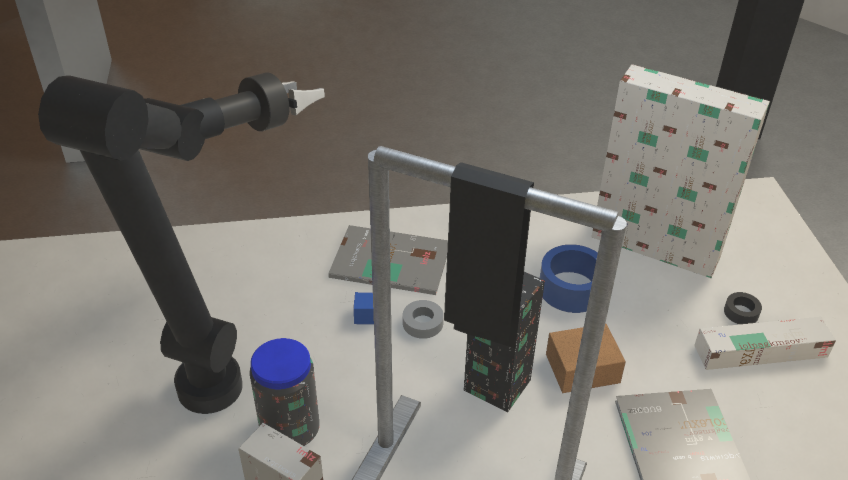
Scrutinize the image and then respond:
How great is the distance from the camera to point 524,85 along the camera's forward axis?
299.4cm

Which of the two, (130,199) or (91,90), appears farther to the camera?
(130,199)

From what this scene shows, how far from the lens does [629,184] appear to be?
4.607ft

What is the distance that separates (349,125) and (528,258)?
1.455 meters

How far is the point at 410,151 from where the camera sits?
2.714 m

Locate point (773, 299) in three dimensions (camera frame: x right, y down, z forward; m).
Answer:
(0.543, 0.092, 1.404)

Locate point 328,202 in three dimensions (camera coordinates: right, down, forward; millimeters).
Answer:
(-267, -105, 2531)

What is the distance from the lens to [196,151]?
46.83 inches

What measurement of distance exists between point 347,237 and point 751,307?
0.643 metres

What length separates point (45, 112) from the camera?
84.7 centimetres

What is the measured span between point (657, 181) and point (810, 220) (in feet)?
4.364

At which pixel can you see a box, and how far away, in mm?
(764, 343), 1284 mm

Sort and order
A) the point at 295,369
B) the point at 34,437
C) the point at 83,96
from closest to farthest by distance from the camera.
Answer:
the point at 83,96
the point at 295,369
the point at 34,437

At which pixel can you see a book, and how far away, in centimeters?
(407, 260), 144.5 centimeters

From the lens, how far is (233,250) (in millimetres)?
1472

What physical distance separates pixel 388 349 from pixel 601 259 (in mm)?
322

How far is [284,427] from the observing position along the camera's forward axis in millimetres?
1146

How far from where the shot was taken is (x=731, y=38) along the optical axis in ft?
8.590

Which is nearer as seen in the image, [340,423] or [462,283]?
[462,283]
